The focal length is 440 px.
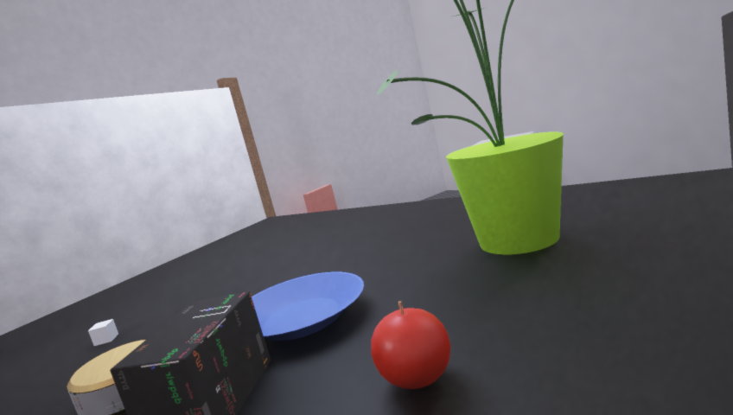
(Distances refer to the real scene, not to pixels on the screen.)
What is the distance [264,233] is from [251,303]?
0.647 m

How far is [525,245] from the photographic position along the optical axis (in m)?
0.538

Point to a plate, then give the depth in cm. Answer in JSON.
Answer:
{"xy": [305, 303], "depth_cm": 53.8}

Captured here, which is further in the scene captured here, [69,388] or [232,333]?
[69,388]

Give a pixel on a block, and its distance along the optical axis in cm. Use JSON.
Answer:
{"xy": [103, 332], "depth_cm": 57.7}

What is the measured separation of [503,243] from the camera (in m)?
0.547

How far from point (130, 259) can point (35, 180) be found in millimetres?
234

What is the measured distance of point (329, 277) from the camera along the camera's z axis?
0.564 m

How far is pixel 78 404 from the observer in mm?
393

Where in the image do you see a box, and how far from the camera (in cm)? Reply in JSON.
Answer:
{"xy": [196, 361], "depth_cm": 31.6}

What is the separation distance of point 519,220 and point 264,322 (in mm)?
326

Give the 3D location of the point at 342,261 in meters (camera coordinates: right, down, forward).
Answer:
(-0.037, 0.084, 0.683)

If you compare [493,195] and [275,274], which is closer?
[493,195]

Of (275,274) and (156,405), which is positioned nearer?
(156,405)

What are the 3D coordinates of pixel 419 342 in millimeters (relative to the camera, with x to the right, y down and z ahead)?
(38, 96, 310)

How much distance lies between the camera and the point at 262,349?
0.414 meters

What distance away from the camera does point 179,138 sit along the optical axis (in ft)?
3.495

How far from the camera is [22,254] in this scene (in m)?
0.785

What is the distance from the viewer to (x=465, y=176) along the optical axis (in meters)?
0.541

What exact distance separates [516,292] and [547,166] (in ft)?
0.525
